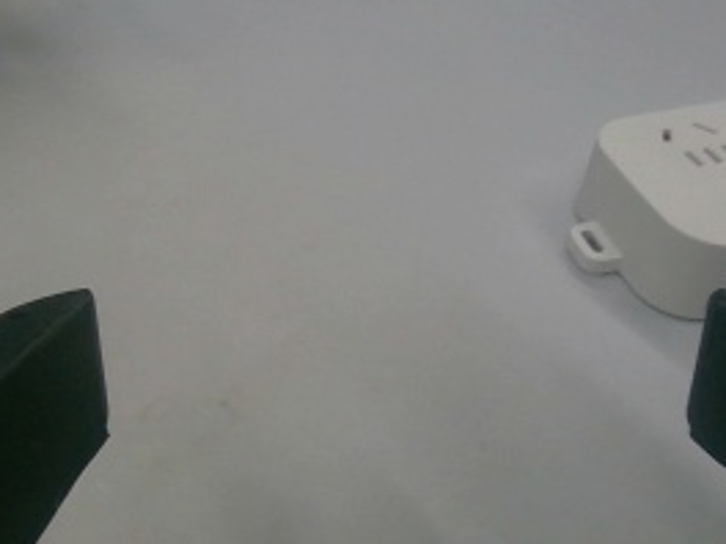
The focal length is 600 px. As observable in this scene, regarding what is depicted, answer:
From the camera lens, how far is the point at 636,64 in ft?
0.972

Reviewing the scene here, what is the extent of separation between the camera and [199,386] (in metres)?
0.175

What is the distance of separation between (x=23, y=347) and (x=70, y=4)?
15.86 inches

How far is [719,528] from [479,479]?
5.4 centimetres

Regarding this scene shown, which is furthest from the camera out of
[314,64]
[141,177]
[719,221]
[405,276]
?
[314,64]

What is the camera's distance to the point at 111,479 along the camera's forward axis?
0.155 m

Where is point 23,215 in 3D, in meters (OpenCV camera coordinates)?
(-0.138, -0.023, 0.235)

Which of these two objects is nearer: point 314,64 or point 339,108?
point 339,108

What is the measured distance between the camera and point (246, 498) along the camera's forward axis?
0.494 ft

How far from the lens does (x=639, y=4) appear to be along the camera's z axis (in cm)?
34.2

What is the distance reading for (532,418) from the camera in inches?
6.47

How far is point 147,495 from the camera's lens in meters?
0.151

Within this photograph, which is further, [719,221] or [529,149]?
[529,149]

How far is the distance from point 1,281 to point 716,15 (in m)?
0.369

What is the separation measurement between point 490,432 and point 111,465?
0.102 meters

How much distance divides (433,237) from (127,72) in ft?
0.677

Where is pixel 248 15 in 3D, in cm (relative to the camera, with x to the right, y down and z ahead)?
(-7.0, -15.8, 36.2)

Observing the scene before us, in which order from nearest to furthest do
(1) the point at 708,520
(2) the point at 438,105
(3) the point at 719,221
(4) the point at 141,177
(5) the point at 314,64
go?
(1) the point at 708,520, (3) the point at 719,221, (4) the point at 141,177, (2) the point at 438,105, (5) the point at 314,64

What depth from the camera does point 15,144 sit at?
27.2cm

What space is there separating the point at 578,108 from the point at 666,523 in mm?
185

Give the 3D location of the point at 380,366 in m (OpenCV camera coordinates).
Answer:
(0.005, 0.028, 0.179)

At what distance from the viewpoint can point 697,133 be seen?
0.201 metres
